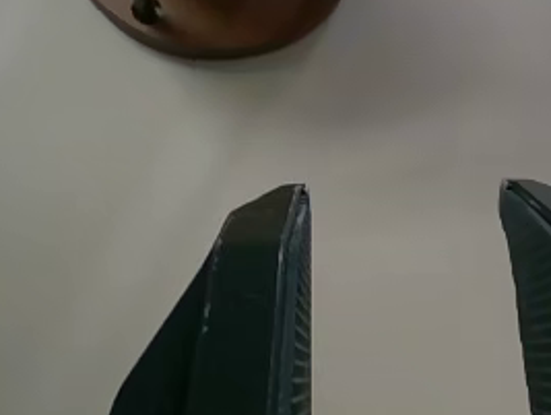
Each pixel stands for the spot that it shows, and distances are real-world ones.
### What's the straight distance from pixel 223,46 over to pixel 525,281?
203 millimetres.

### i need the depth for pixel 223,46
280 millimetres.

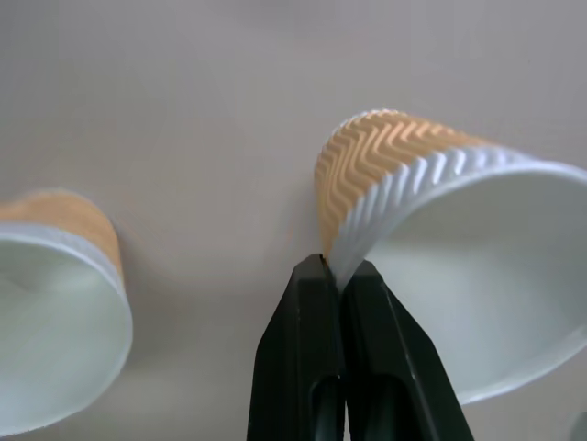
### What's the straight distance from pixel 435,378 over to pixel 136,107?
188 millimetres.

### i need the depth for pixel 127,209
205 millimetres.

